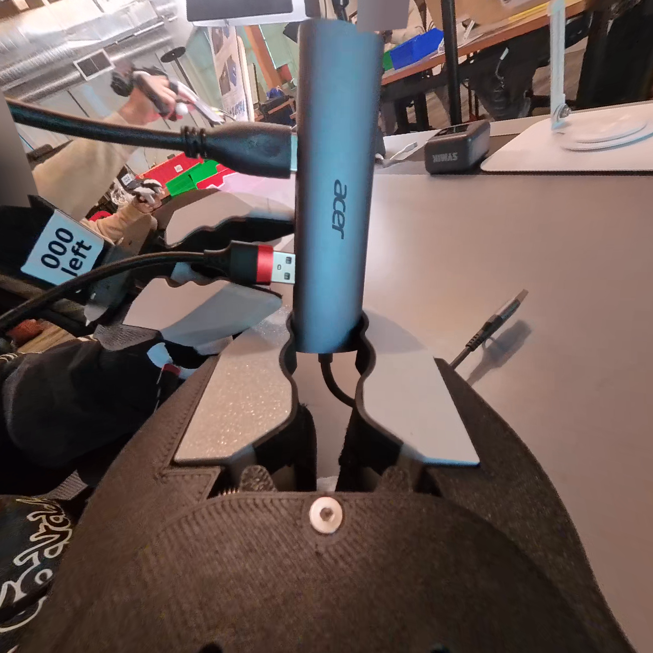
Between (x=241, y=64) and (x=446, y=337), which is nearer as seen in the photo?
(x=446, y=337)

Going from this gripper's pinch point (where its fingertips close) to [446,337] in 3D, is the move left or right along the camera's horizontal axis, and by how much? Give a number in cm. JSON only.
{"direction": "right", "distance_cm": 9.5}

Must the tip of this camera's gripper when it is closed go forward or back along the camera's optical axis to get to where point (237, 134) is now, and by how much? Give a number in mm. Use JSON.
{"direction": "back", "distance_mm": 54}

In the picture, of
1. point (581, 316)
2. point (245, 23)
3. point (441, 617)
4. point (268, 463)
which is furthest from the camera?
point (245, 23)

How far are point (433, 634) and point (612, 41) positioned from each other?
2251mm

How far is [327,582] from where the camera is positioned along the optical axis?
4.2cm

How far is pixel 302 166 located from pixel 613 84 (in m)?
2.15

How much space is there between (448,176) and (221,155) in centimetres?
42.6

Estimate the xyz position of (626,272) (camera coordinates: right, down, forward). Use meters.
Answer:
(0.216, -0.039, 0.197)

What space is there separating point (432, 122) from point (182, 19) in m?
5.35

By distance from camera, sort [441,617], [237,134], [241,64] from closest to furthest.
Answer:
[441,617]
[237,134]
[241,64]

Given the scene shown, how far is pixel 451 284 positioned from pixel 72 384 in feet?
1.13

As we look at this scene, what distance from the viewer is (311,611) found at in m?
0.04

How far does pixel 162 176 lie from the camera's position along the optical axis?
1.66 meters

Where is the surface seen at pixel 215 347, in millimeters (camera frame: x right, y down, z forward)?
(-74, 14, 182)

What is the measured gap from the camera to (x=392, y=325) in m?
0.11

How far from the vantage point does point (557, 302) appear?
0.20m

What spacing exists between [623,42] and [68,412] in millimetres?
2300

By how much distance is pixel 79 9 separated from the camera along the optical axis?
393.1cm

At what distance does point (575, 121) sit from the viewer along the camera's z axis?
367 millimetres

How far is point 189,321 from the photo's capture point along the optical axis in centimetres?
11.1

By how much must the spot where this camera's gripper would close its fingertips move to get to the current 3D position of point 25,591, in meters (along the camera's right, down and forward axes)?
(-0.209, 0.193, 0.046)

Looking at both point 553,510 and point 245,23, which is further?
point 245,23

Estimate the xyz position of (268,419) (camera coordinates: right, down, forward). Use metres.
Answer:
(-0.015, 0.024, 0.072)

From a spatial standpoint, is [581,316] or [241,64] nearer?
[581,316]

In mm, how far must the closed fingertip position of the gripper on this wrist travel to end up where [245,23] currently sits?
807

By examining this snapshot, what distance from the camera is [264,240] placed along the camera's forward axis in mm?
128
